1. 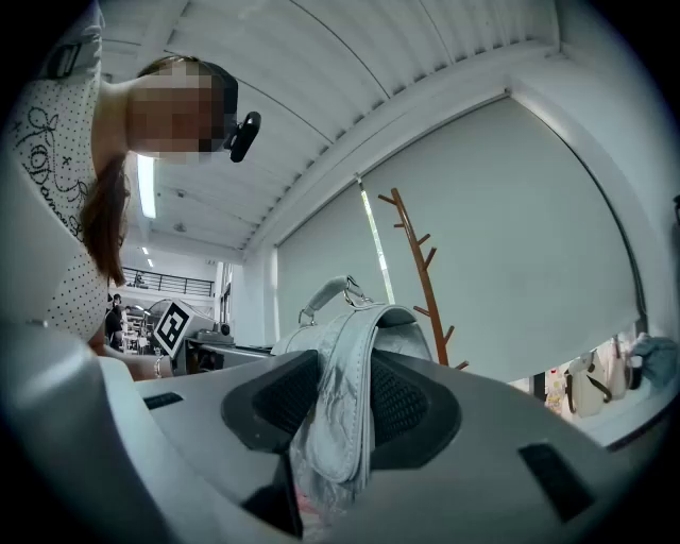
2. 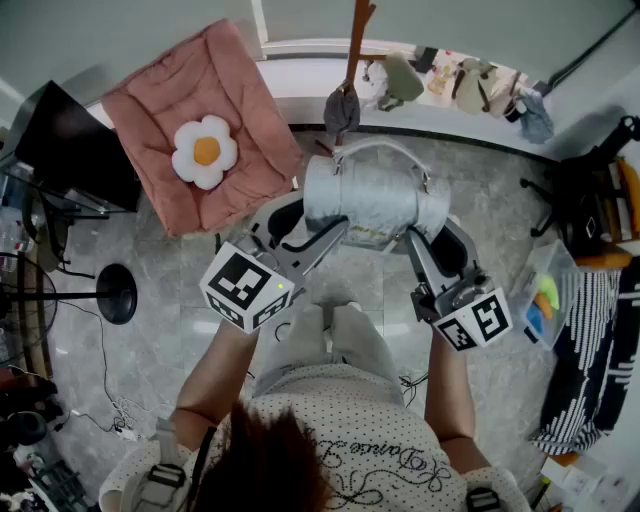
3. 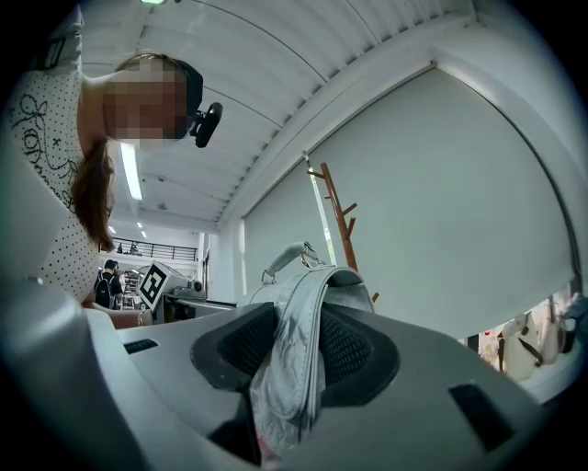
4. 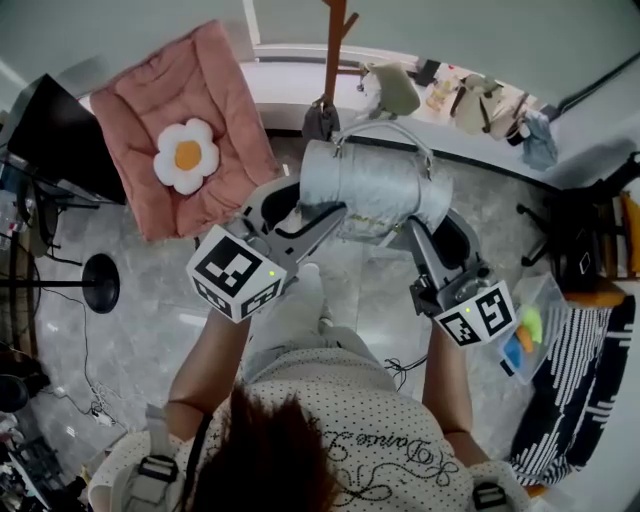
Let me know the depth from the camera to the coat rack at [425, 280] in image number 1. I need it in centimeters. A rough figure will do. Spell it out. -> Fifty-five centimetres
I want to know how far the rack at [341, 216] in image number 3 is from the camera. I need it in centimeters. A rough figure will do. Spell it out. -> Fifty-six centimetres
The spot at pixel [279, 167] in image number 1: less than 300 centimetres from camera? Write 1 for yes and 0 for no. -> 1
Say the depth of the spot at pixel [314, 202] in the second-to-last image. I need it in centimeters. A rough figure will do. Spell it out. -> One hundred thirty-six centimetres
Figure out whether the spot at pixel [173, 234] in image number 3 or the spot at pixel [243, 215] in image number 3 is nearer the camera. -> The spot at pixel [243, 215] in image number 3
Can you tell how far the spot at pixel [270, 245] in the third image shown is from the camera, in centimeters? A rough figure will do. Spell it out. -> One hundred eighty-two centimetres
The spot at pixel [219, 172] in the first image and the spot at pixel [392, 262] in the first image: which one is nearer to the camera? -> The spot at pixel [392, 262] in the first image
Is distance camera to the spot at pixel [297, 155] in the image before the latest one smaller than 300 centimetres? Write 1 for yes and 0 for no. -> 1
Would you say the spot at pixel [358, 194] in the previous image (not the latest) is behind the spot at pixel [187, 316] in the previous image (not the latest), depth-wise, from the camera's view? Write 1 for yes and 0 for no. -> 1
